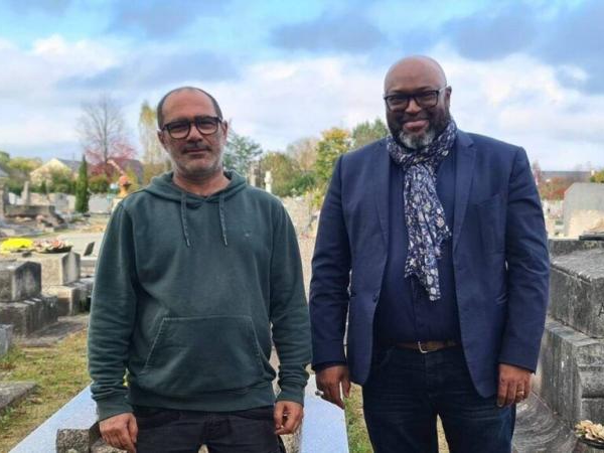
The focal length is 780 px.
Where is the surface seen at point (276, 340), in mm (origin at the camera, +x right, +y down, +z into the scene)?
(-84, 373, 2537)

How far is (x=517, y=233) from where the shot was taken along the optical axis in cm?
259

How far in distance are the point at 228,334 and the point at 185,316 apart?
0.45 feet

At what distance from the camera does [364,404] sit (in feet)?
8.90

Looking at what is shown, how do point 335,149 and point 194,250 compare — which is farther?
point 335,149

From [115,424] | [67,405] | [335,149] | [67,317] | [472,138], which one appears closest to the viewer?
[115,424]

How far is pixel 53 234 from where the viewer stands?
93.8 ft

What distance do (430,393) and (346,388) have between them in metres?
0.33

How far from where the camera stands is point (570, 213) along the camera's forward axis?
13911 millimetres

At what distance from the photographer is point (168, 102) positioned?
2.44 m

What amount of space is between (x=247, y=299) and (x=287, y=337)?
0.23 m

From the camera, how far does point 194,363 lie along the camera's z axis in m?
2.31

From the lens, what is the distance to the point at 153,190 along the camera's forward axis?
7.93 feet

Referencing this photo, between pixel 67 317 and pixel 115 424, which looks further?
pixel 67 317

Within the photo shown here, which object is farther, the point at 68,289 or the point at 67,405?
the point at 68,289

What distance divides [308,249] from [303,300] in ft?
20.4

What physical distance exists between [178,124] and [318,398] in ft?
7.86

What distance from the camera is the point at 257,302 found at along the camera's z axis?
94.3 inches

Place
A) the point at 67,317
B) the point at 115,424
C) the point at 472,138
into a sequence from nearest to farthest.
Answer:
the point at 115,424
the point at 472,138
the point at 67,317

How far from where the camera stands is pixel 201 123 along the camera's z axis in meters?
2.41

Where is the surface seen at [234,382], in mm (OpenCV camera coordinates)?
(-203, 465, 2326)

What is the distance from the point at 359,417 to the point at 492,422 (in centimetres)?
319

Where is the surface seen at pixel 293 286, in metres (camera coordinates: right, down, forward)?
(-0.03, 0.19, 2.51)
